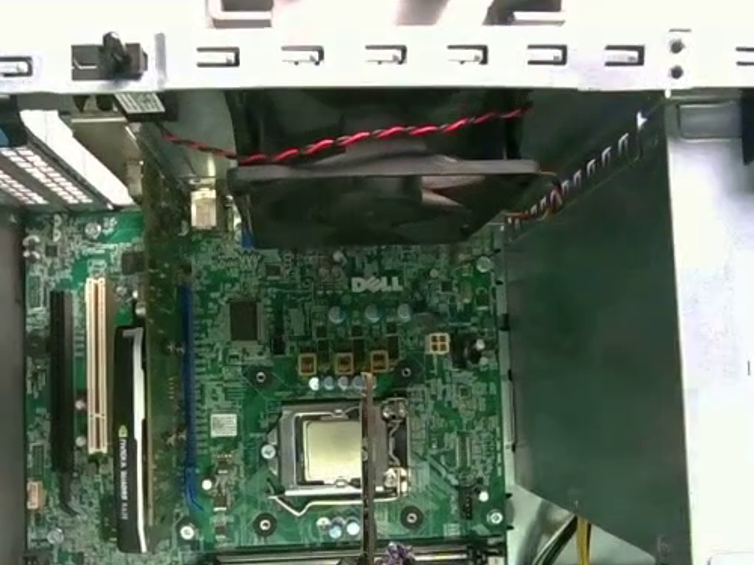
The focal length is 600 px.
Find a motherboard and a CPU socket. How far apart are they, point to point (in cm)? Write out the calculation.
Motherboard: at (201, 363), depth ≈ 30.8 cm
CPU socket: at (317, 437), depth ≈ 30.3 cm
Offset across the image ≈ 7.1 cm
Depth offset = 30.8 - 30.3 = 0.5 cm
Total distance = √(offset across the image² + depth offset²) = √(7.1² + 0.5²) = 7.1 cm
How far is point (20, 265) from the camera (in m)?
0.307
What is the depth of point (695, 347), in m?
0.173
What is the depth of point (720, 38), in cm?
16.3
